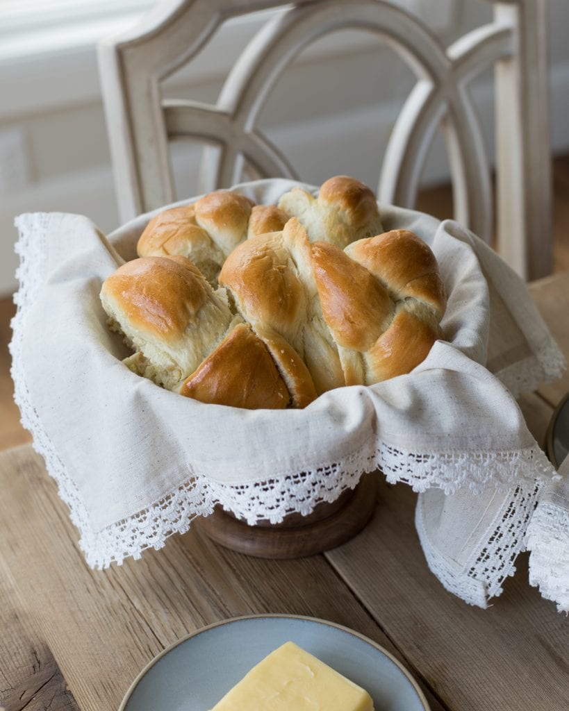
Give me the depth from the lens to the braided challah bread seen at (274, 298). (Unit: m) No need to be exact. 0.86 m
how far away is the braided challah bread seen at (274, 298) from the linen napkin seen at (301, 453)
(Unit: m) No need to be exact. 0.12 m
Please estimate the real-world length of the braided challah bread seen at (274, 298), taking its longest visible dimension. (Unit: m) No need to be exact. 0.23 m
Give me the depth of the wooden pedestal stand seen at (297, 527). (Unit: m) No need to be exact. 0.92 m
